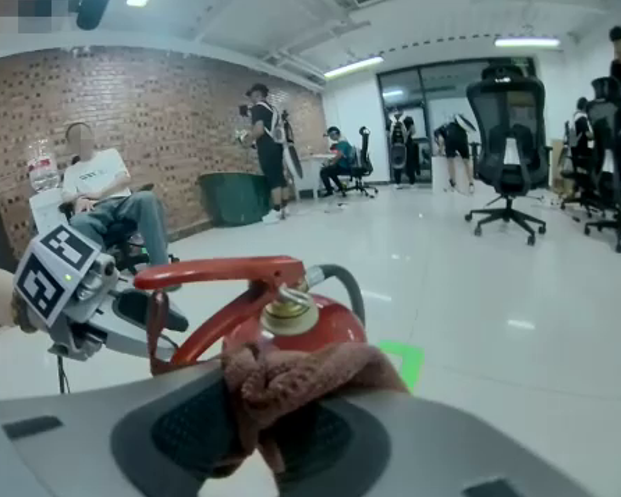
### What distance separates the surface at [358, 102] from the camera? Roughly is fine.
437 centimeters.

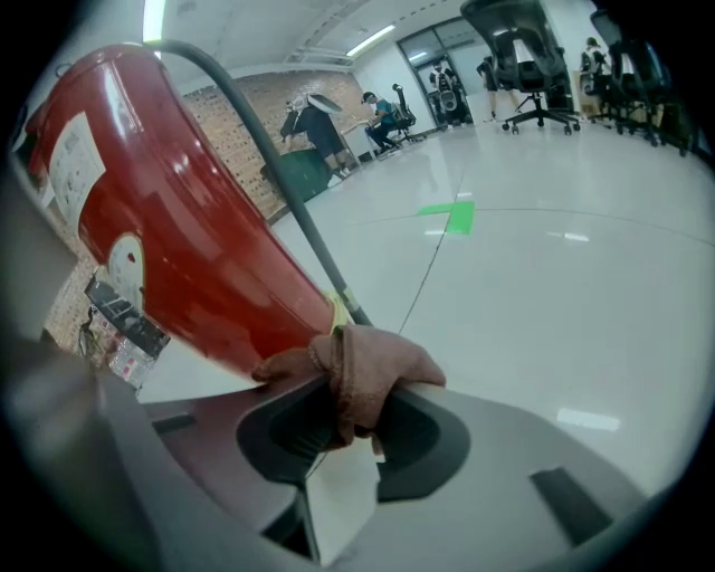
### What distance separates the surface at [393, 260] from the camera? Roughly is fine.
31 centimeters.

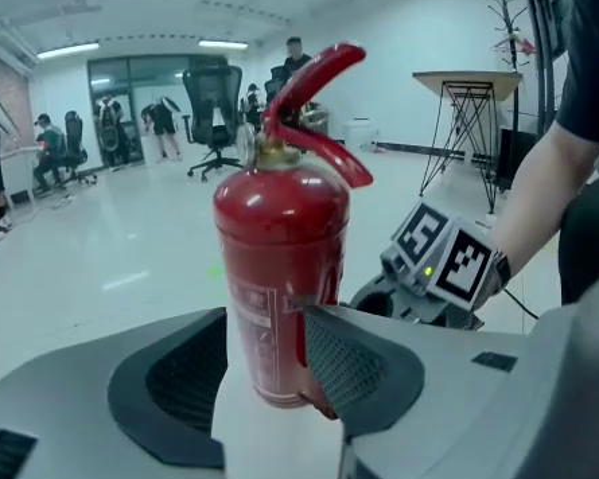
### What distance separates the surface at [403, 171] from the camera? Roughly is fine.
185 centimeters.

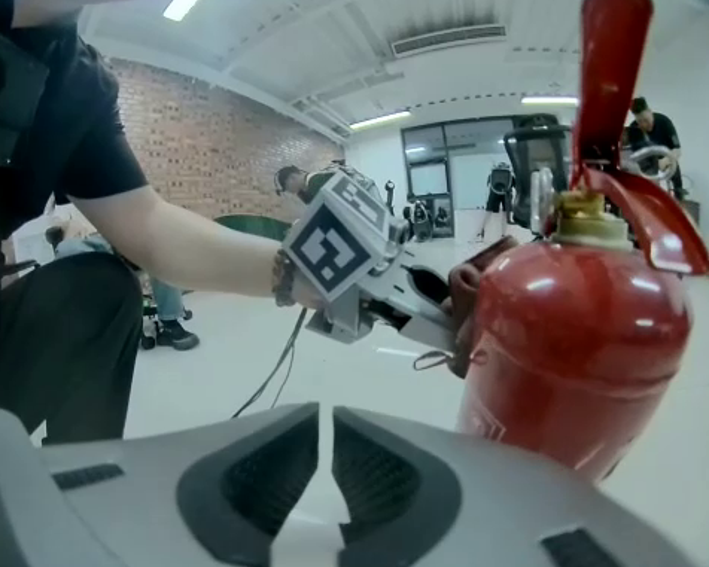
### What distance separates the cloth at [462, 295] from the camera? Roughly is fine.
18 centimeters.

